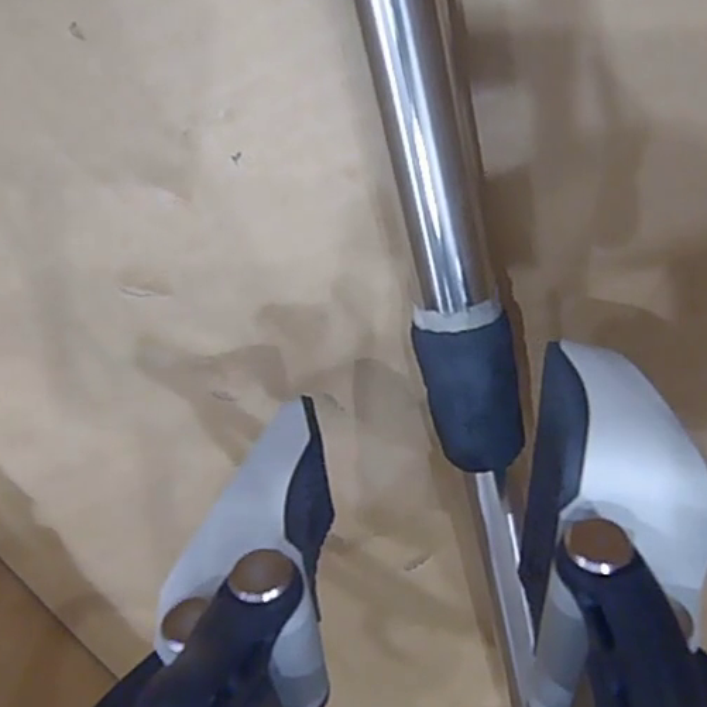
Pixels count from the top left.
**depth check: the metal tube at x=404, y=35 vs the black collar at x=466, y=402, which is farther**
the black collar

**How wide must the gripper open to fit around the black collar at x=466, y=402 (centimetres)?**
1.9 cm

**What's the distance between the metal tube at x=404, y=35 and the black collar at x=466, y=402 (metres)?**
0.069 m

